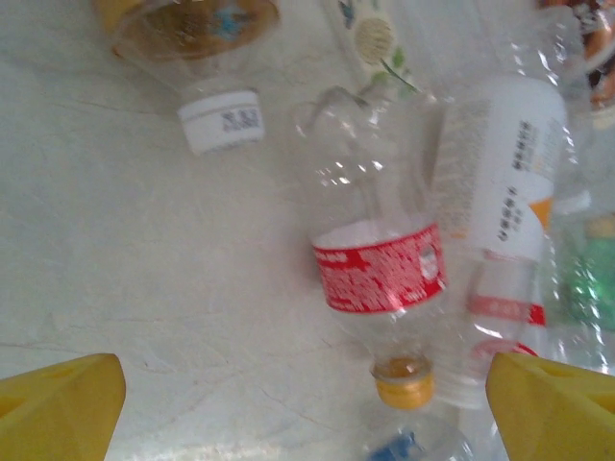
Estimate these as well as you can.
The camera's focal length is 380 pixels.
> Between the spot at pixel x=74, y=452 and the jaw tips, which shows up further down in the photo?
The spot at pixel x=74, y=452.
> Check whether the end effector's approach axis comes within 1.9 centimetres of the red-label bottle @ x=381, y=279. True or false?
False.
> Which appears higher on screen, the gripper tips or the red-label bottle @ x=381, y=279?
The red-label bottle @ x=381, y=279.
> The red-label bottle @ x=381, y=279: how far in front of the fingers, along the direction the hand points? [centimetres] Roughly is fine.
7
